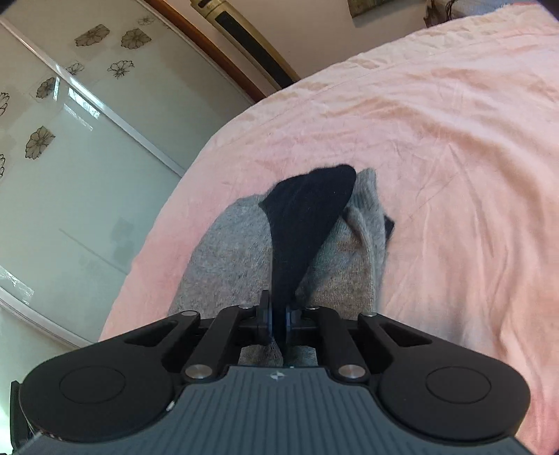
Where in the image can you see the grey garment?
(226, 259)

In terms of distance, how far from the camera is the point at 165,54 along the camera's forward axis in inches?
39.08

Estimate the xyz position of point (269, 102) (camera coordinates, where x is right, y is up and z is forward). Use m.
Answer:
(-0.014, 0.316, 0.567)

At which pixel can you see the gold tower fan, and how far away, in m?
(244,35), 0.897 m

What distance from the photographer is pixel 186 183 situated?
622mm

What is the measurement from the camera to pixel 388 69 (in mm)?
306

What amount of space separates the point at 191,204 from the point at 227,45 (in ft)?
3.892

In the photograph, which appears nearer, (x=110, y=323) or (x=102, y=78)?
(x=110, y=323)

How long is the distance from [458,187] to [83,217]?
0.935 metres

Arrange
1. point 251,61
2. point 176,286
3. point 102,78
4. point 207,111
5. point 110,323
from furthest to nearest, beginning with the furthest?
point 207,111
point 251,61
point 102,78
point 110,323
point 176,286

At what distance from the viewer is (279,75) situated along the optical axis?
3.419ft

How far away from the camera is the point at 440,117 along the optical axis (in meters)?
0.192

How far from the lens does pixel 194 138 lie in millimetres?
1077

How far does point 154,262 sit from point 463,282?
486mm

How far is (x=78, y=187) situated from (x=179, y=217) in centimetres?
51.0

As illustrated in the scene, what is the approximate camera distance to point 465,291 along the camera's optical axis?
11.6cm

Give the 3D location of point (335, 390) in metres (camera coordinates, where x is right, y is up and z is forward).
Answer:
(0.014, -0.037, 0.052)

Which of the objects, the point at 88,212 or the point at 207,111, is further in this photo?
the point at 207,111

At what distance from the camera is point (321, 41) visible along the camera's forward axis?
99.1 cm

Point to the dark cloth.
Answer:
(307, 217)
